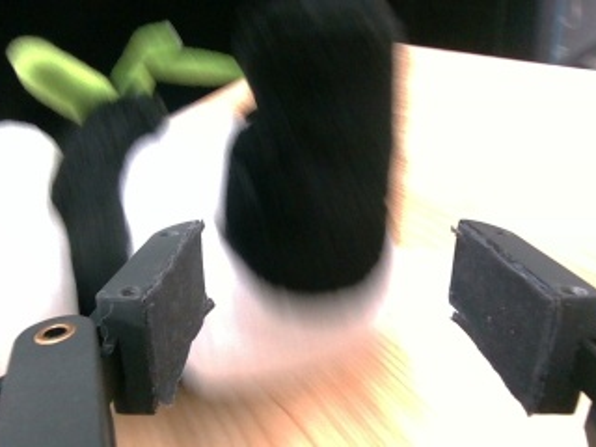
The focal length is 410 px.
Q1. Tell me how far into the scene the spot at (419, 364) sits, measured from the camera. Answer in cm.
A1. Roughly 19 cm from the viewpoint.

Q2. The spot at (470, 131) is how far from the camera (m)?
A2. Approximately 0.32 m.

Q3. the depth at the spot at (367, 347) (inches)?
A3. Maybe 8 in.

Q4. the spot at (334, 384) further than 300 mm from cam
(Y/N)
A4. N.

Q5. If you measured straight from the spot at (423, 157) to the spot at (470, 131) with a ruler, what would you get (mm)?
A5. The distance is about 45 mm.

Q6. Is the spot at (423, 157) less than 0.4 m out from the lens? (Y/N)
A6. Y.

